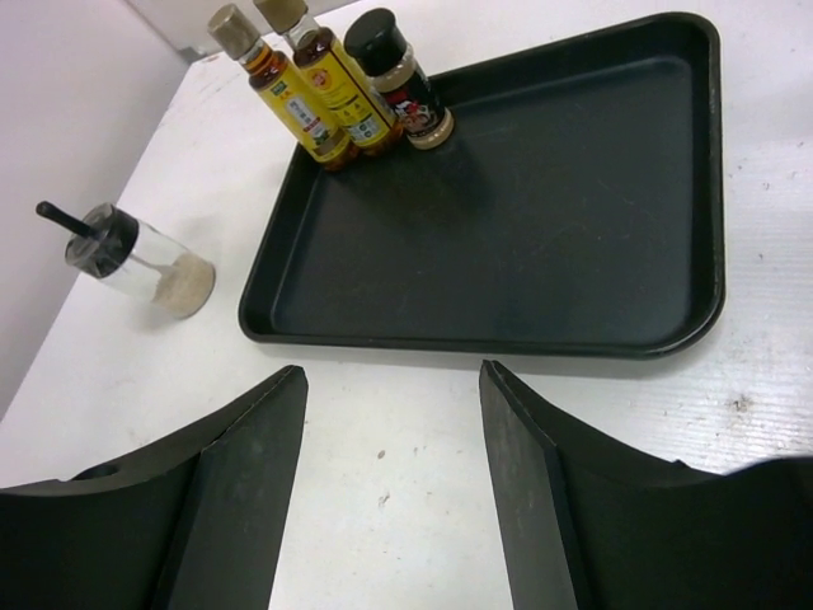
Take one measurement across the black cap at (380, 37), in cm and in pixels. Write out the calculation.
Physical span ≈ 3.6 cm
Edges: (356, 60), (395, 24)
Span in pixels = √((395 − 356)² + (60 − 24)²) = 53 px
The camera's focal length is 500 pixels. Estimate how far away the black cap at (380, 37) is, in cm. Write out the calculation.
Distance = focal length × physical span / span in pixels = 500 × 3.6 / 53 = 34.0 cm
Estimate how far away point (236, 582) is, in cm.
8.9
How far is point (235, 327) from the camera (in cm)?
44.3
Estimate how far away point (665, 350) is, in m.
0.243
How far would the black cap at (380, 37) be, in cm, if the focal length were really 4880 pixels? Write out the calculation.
Distance = focal length × physical span / span in pixels = 4880 × 3.6 / 53 = 331.5 cm
